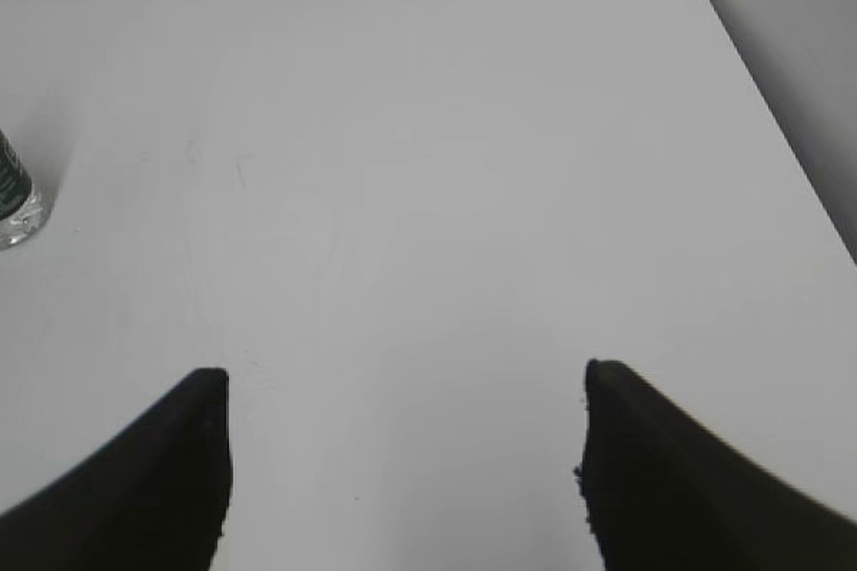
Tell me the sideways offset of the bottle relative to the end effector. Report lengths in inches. left by 9.4
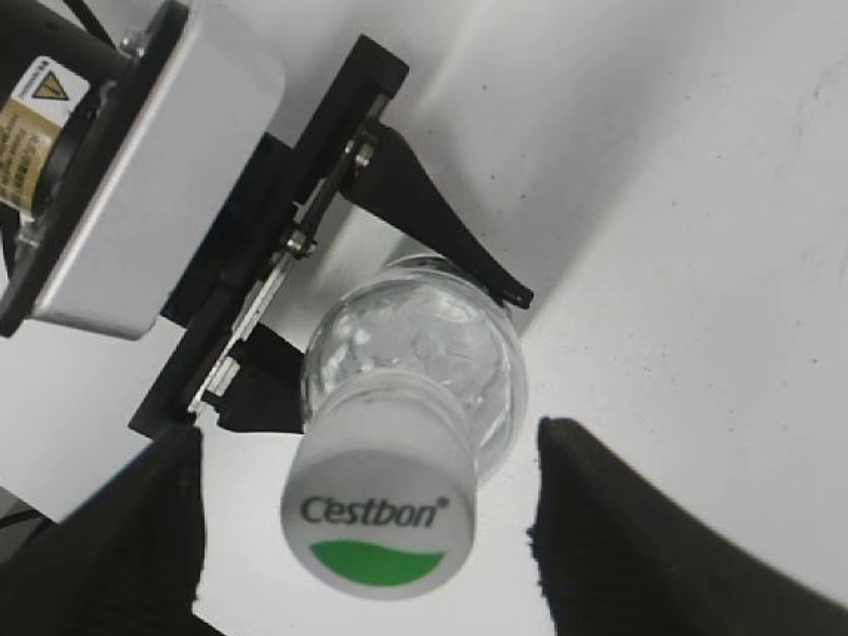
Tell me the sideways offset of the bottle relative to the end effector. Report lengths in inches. right by 0.3
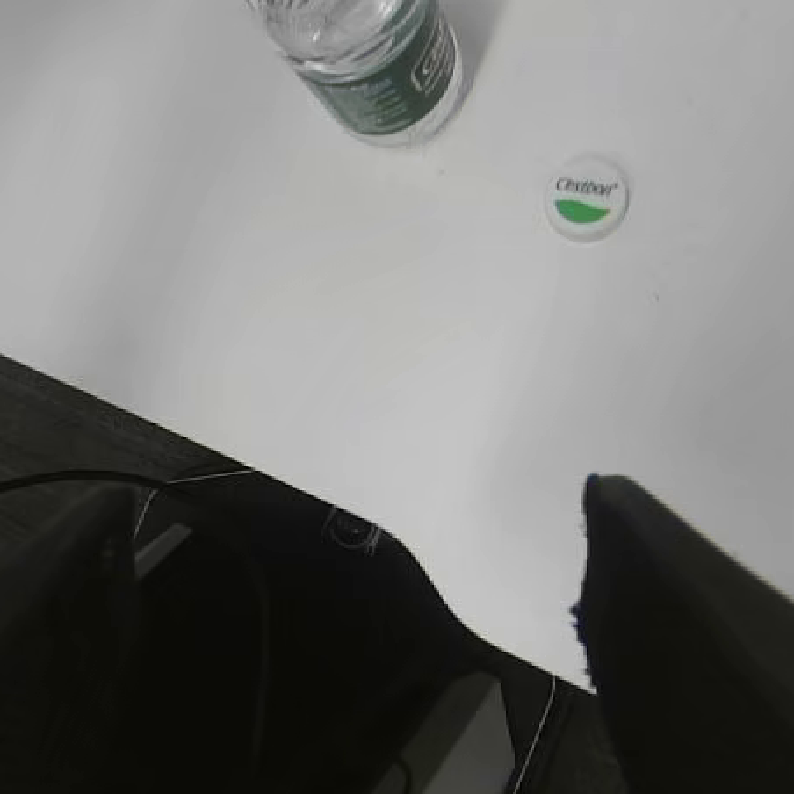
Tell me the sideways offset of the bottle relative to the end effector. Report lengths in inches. right by 0.3
